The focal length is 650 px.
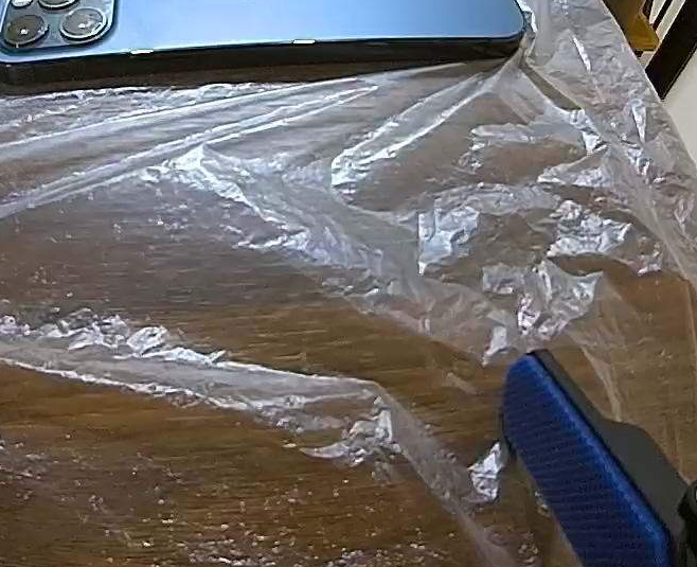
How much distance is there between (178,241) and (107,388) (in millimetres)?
31

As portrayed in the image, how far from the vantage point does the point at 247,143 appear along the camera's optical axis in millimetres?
133

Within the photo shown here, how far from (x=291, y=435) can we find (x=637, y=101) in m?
0.12

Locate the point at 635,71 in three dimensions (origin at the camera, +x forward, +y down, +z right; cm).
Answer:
(16.3, -5.5, 8.2)

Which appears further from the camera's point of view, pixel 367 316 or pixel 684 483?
pixel 367 316

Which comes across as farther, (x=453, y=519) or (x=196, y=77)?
(x=196, y=77)

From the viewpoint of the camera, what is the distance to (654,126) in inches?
6.05

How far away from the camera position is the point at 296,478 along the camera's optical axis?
0.10 metres

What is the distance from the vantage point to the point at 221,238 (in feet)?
0.40

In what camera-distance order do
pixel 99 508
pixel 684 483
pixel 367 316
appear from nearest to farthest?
pixel 684 483
pixel 99 508
pixel 367 316

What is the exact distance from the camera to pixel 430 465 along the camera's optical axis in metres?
0.11

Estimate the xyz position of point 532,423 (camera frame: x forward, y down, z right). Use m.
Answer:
(0.104, 0.023, 0.030)

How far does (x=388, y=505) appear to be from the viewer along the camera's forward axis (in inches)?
4.15

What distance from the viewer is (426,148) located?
139mm

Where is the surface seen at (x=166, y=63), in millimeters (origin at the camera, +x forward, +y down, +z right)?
(138, -50, -41)

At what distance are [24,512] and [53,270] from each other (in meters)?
0.05

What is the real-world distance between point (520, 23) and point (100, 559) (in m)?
0.15

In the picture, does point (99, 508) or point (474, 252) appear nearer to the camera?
point (99, 508)

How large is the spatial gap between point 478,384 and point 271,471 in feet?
0.13

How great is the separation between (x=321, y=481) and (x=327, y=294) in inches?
1.34

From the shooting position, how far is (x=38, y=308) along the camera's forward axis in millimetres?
110

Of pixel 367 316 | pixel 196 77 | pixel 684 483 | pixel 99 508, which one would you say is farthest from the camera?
pixel 196 77

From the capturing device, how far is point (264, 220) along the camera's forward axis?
12.5cm
